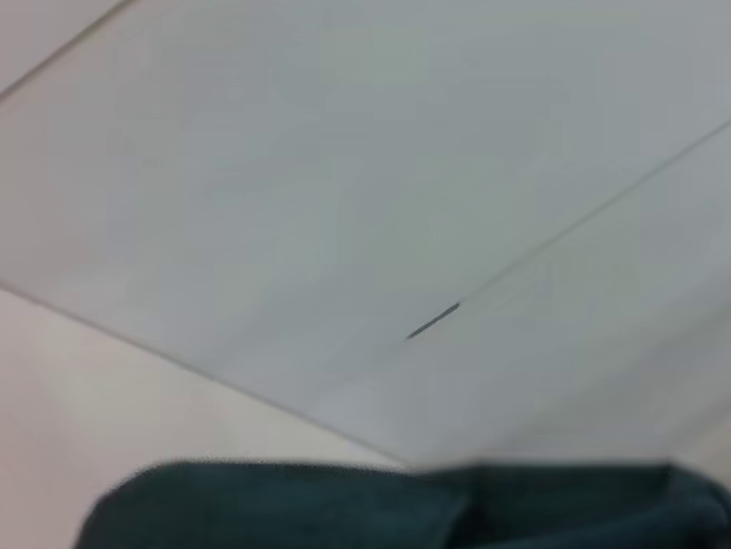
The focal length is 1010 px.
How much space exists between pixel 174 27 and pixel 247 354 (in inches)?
10.90

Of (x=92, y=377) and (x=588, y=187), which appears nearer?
(x=92, y=377)

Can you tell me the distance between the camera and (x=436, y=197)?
1.907ft

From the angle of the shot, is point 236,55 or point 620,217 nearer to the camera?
point 236,55

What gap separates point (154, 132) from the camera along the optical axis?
448 mm

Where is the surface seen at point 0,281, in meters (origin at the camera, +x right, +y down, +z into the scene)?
(-0.170, 0.003, 0.489)

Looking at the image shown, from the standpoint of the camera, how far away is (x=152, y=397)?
567 millimetres

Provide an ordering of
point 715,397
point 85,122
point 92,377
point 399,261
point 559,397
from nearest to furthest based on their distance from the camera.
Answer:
1. point 85,122
2. point 92,377
3. point 399,261
4. point 559,397
5. point 715,397

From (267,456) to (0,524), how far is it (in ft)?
0.91

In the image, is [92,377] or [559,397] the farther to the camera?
[559,397]

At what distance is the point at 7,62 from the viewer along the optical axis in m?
0.39

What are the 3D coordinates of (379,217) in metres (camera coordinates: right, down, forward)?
(0.008, -0.032, 0.574)

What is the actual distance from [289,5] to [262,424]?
13.48 inches

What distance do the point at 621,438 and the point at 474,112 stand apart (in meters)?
0.71

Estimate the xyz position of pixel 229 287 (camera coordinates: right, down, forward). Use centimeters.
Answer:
(-7.6, 0.7, 57.1)

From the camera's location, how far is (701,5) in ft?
1.75

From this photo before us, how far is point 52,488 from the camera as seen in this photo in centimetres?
43.7

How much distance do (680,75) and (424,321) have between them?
0.781 ft

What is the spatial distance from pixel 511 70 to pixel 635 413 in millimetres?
663

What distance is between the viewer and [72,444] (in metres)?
0.47

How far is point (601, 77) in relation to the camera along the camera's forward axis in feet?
1.80

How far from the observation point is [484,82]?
512mm

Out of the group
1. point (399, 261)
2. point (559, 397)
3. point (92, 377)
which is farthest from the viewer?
point (559, 397)
